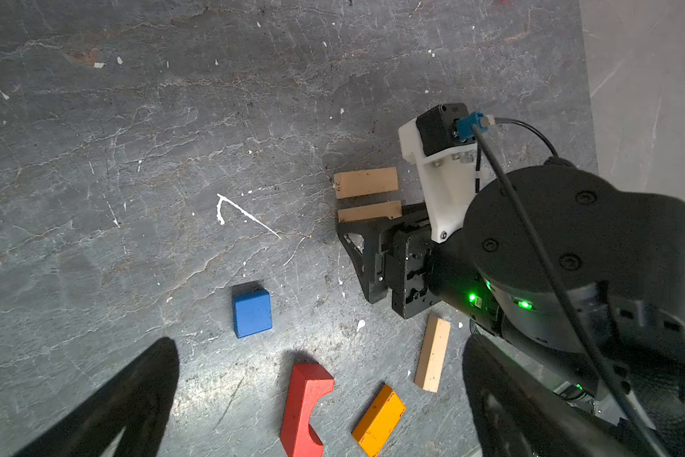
1. Which is safer from a crop that removes the top part of the photo, the blue cube at (x=253, y=311) or the orange block at (x=372, y=431)?
the orange block
2. Which direction, right or left, is a sideways-moving arm going if it passes over the orange block at (x=372, y=431) before the blue cube at (x=253, y=311)?
left
3. If the image were rotated 180 degrees, which side of the blue cube at (x=253, y=311) would the orange block at (x=372, y=431) be on, left or right?
left
